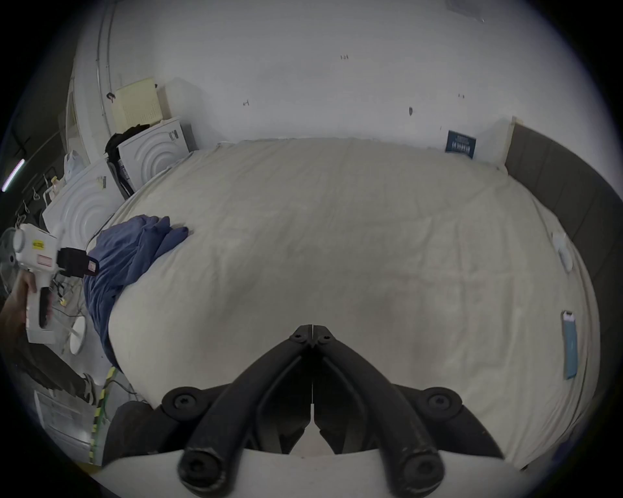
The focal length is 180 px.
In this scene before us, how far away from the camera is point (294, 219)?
326 millimetres

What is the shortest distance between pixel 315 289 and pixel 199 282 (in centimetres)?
17.8

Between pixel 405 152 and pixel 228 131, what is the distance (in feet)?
3.860

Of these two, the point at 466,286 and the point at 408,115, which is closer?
the point at 466,286

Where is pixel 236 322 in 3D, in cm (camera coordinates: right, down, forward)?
(-9.1, 8.9, 20.1)

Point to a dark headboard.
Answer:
(574,189)

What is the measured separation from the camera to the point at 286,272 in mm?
246

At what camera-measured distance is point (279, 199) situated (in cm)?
37.9

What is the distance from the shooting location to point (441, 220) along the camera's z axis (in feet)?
0.942

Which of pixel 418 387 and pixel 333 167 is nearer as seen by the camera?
pixel 418 387

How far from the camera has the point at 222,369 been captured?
0.162m

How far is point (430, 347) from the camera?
0.155 meters

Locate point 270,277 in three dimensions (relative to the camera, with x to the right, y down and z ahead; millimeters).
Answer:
(-55, 38, 244)

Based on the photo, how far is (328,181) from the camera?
0.419 m

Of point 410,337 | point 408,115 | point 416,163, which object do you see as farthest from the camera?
point 408,115

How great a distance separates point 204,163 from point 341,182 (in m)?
0.702

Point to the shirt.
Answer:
[131,250]

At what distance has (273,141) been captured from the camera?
83.5cm

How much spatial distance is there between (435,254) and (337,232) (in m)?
0.159
